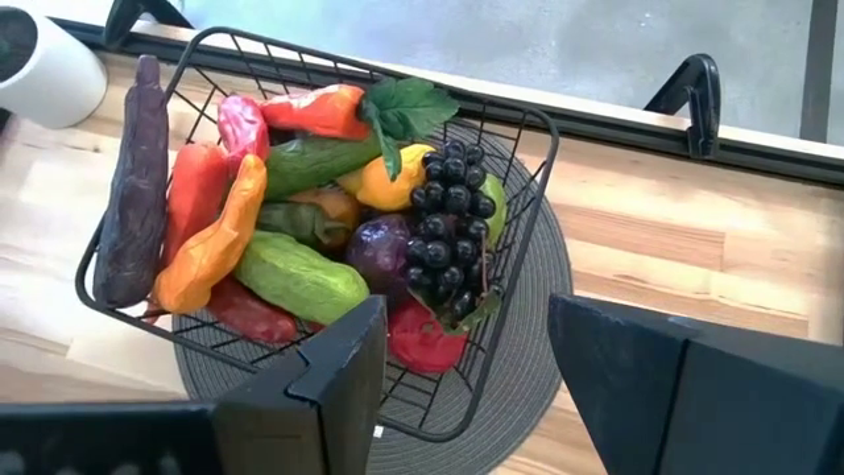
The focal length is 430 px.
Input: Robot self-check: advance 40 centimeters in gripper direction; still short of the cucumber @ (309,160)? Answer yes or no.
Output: No.
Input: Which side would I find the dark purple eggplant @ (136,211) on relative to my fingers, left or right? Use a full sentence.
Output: Measured against the claw, the dark purple eggplant @ (136,211) lies left.
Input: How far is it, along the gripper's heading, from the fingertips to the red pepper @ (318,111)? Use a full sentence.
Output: Along where the gripper points, the separation between its tips and the red pepper @ (318,111) is 22.8 centimeters.
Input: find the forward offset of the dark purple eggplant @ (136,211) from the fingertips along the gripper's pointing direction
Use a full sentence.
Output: In the gripper's forward direction, the gap from the tips to the dark purple eggplant @ (136,211) measures 17.3 centimeters.
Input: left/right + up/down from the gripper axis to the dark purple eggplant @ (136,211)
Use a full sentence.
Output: To line the gripper up with the dark purple eggplant @ (136,211) in its own frame, it should move 20.6 centimeters to the left and 2.6 centimeters down.
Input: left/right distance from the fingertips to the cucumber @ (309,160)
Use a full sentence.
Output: Centering the tool tip on the cucumber @ (309,160) calls for a sideways translation of 10.7 centimeters to the left.
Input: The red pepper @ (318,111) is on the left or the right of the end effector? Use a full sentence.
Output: Relative to my fingers, the red pepper @ (318,111) is on my left.
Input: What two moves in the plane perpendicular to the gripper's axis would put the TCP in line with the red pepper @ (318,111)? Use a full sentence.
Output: The sideways and vertical offset from the gripper's axis to the red pepper @ (318,111) is 9.3 centimeters to the left and 3.4 centimeters up.
